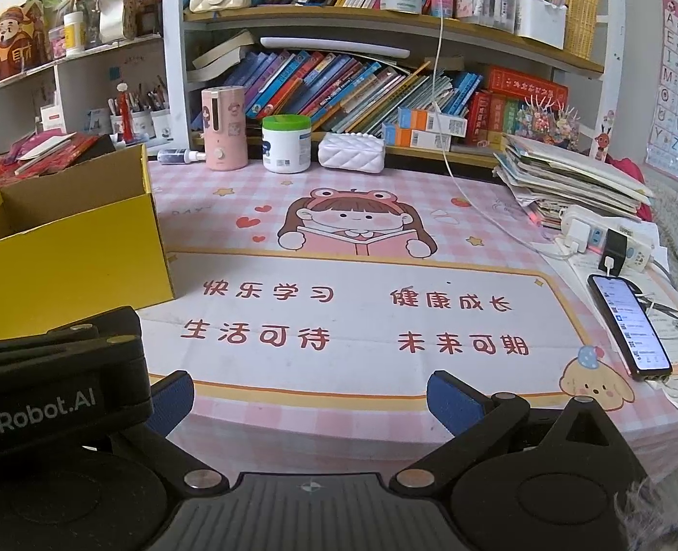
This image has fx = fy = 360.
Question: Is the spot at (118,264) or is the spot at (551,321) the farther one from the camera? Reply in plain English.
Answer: Looks like the spot at (551,321).

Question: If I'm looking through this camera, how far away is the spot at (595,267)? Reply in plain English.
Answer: Roughly 44.8 centimetres from the viewpoint.

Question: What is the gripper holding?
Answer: The gripper isn't holding anything; its jaws are open and empty.

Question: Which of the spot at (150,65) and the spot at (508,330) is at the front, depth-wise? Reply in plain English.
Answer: It's the spot at (508,330).

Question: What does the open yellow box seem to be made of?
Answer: Cardboard

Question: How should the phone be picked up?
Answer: Grip it gently by its side edges, avoiding pressure on the screen and minding any cables near it.

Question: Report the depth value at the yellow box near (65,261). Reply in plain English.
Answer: Depth: 26.0 centimetres.

